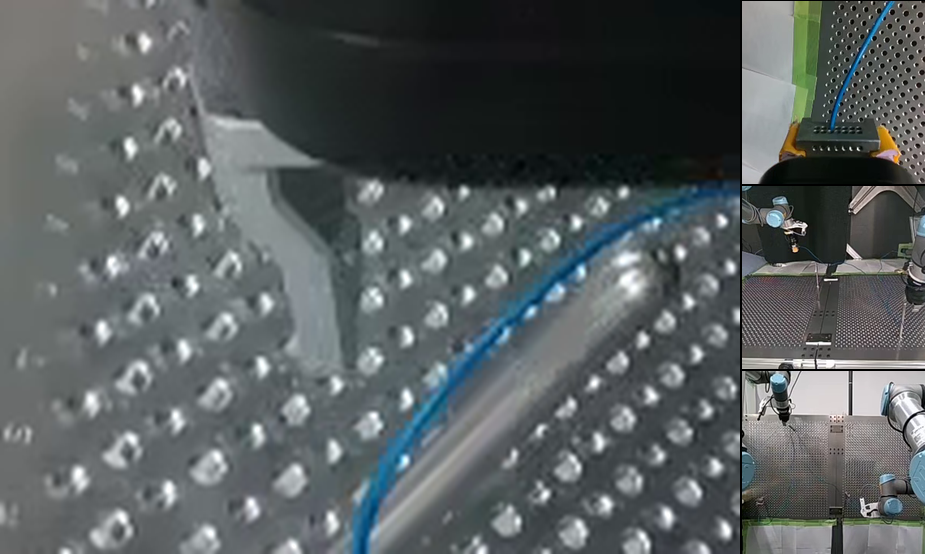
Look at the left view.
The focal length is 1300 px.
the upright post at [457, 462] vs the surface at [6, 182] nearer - the upright post at [457, 462]
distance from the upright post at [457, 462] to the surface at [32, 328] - 5 in
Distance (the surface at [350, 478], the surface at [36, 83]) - 5 in
